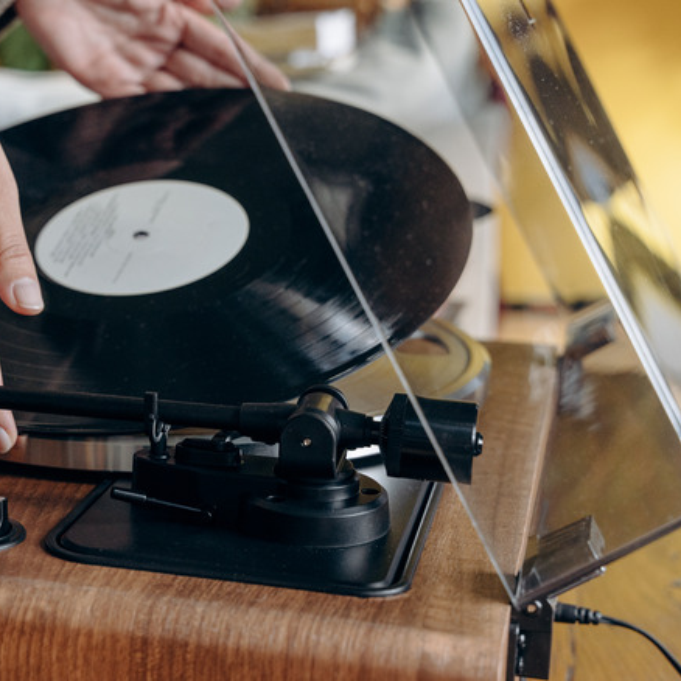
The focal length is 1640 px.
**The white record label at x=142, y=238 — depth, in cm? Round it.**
It's roughly 75 cm from the lens.

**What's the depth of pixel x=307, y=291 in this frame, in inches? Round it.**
Close to 27 in.

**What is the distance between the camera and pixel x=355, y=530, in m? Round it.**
Its depth is about 0.58 m.

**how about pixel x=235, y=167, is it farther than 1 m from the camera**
No

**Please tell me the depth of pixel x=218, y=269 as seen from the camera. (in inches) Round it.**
28 in, roughly.

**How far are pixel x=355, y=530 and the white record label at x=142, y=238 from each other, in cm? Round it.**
Approximately 22 cm.

